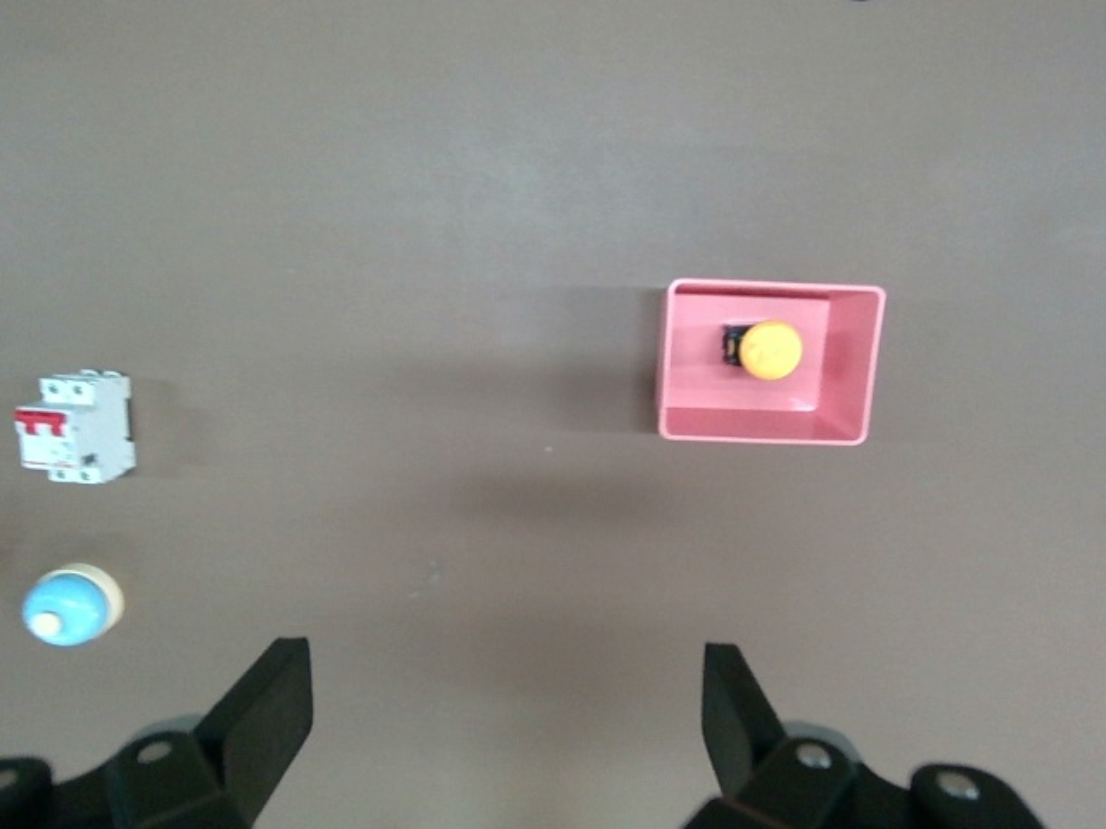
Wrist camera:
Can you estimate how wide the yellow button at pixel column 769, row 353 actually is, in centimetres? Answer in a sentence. The span of the yellow button at pixel column 769, row 353 from edge to edge is 3.8 centimetres.
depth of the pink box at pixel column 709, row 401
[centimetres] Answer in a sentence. The pink box at pixel column 709, row 401 lies at roughly 52.4 centimetres from the camera.
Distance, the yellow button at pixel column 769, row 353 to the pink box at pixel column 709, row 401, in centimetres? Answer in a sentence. The direct distance between the yellow button at pixel column 769, row 353 and the pink box at pixel column 709, row 401 works out to 10.0 centimetres.
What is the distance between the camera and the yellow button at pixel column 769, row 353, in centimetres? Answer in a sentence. From the lens, the yellow button at pixel column 769, row 353 is about 43.1 centimetres away.
